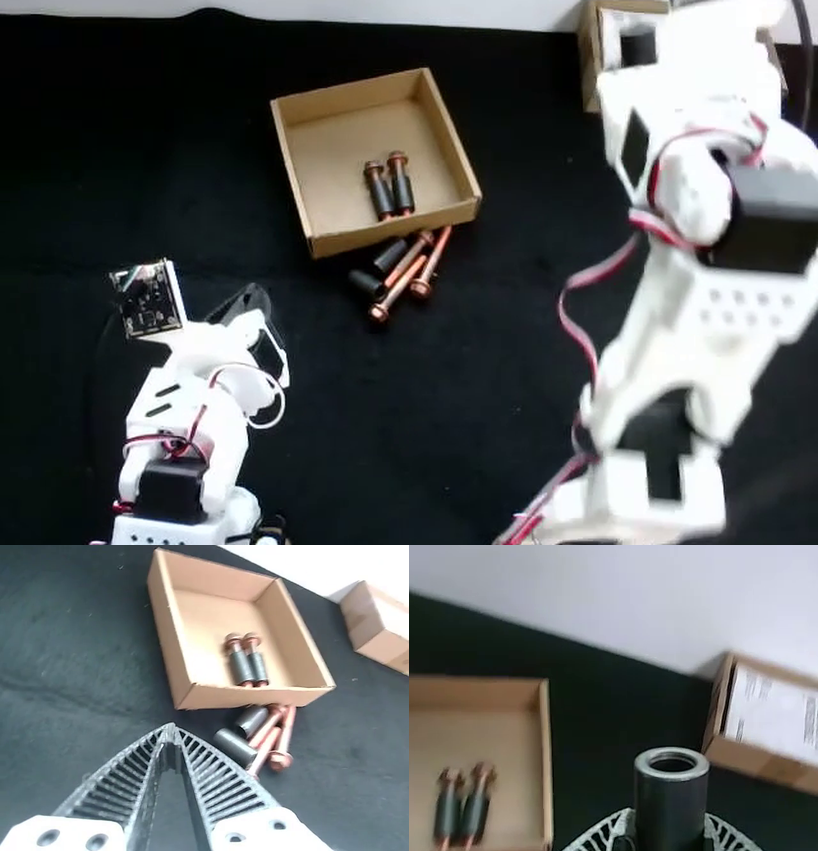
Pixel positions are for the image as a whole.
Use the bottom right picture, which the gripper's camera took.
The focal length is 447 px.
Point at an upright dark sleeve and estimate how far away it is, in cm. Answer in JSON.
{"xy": [669, 784], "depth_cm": 11.5}
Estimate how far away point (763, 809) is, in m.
0.450
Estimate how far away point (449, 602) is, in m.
0.478
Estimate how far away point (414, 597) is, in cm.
48.8
